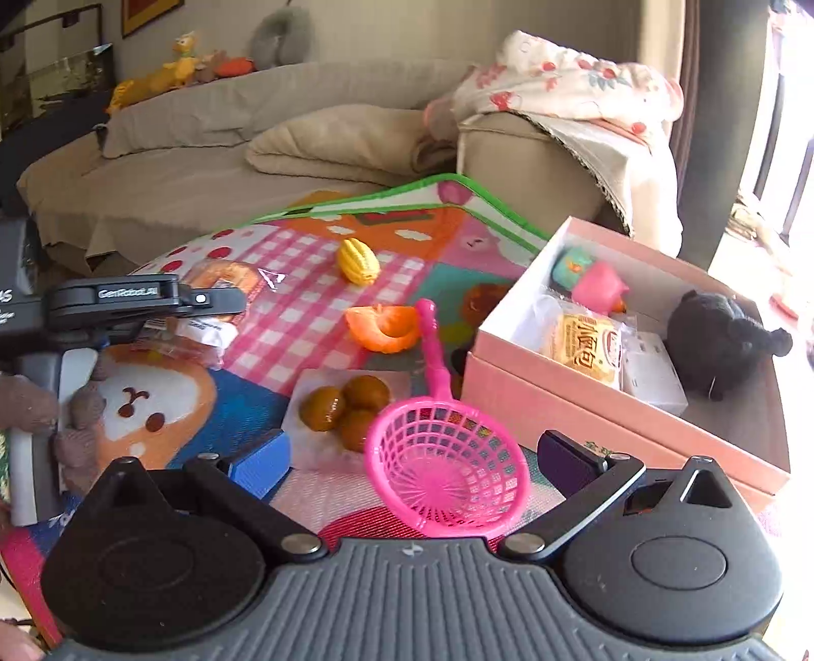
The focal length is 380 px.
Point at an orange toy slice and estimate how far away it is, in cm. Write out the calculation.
Location: (384, 328)
Opposite edges: (379, 304), (384, 353)
Size in the image = sqrt((384 - 379)^2 + (353 - 304)^2) = 49 px
Physical size ≈ 3.6 cm
Depth = focal length * physical size / size in the image = 380 * 3.6 / 49 = 27.9 cm
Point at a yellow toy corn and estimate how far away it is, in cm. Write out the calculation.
Location: (358, 259)
Opposite edges: (342, 274), (372, 250)
Size in the image = sqrt((372 - 342)^2 + (274 - 250)^2) = 38 px
Physical size ≈ 3.4 cm
Depth = focal length * physical size / size in the image = 380 * 3.4 / 38 = 34.0 cm
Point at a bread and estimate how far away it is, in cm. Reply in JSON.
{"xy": [223, 274], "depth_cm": 26.5}
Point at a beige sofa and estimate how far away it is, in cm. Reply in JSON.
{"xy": [229, 152], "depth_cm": 106.3}
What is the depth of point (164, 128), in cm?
129.1
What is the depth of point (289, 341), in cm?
27.8
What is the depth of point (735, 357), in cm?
19.4
